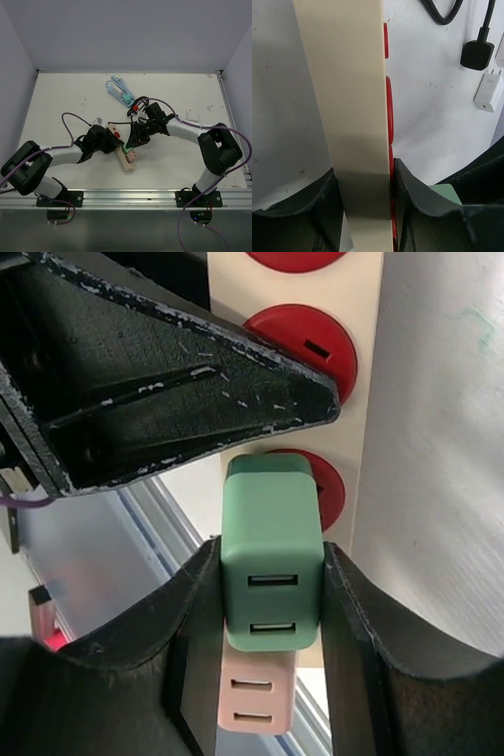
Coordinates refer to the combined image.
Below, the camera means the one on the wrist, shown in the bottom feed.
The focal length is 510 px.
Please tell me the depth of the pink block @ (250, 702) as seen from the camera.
6.6 in
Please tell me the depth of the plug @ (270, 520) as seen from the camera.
5.2 in
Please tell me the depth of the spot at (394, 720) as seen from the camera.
2.2 in
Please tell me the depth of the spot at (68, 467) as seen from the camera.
5.8 in
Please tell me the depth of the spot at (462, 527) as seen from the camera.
7.1 in
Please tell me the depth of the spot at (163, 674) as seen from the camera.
2.5 in
